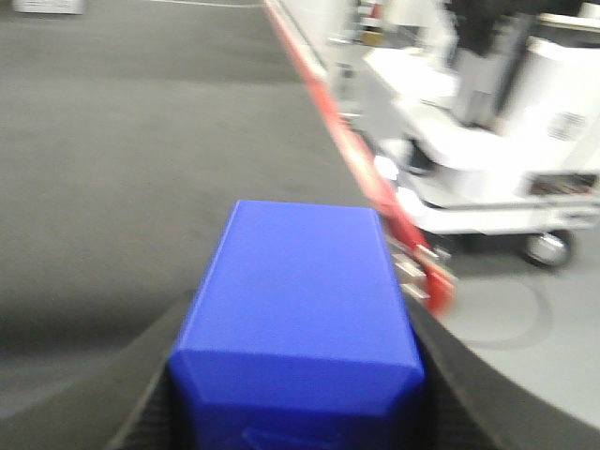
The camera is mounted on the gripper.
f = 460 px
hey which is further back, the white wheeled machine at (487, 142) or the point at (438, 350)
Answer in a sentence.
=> Ranking the white wheeled machine at (487, 142) and the point at (438, 350) by depth, the farther comes out as the white wheeled machine at (487, 142).
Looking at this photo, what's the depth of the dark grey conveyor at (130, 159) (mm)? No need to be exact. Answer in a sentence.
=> The depth of the dark grey conveyor at (130, 159) is 631 millimeters.
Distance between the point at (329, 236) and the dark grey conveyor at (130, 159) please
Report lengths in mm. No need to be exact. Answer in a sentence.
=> As the crow flies, the point at (329, 236) to the dark grey conveyor at (130, 159) is 566 millimeters.
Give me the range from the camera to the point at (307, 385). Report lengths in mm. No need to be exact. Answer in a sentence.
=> Looking through the camera, the point at (307, 385) is about 84 millimeters away.
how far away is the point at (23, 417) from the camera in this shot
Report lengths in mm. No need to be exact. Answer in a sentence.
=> Measured from the camera, the point at (23, 417) is 73 millimeters away.
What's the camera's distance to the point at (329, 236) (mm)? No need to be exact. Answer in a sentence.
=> The depth of the point at (329, 236) is 124 millimeters.
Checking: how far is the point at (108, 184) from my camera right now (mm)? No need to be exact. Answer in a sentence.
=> The point at (108, 184) appears at a camera distance of 576 millimeters.
